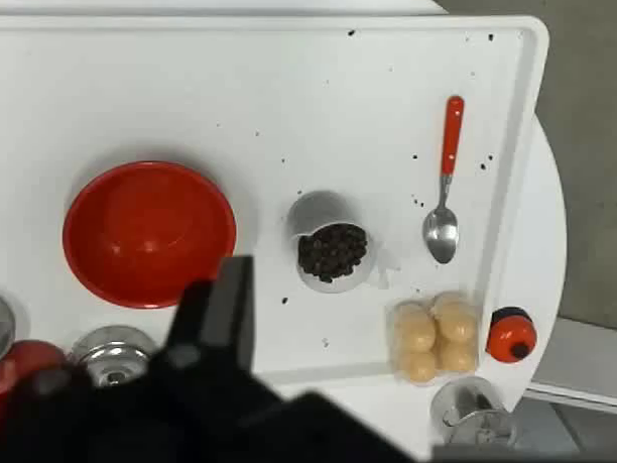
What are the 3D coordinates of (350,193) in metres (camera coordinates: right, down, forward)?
(0.045, -0.041, 0.789)

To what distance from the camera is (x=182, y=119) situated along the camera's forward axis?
710 millimetres

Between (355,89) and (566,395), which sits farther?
(566,395)

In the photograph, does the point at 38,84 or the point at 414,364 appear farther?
the point at 414,364

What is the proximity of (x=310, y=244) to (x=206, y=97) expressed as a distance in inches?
7.14

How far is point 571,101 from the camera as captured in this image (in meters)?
1.653

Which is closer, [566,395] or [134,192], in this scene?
[134,192]

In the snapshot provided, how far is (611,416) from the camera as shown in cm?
164.5

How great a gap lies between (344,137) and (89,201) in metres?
0.260

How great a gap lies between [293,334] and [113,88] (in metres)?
0.349

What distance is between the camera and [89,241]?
73.1 cm

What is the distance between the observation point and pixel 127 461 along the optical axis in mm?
115

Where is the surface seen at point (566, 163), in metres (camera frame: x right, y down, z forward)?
(0.607, -0.160, 1.735)

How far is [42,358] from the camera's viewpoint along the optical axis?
79.3 cm

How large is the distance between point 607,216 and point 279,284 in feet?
4.196

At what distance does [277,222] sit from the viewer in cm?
78.6

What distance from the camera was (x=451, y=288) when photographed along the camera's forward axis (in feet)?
2.890

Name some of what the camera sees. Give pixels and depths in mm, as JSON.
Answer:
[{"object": "white tray", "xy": [192, 22], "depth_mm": 659}, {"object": "spoon", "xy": [442, 225], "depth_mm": 829}]
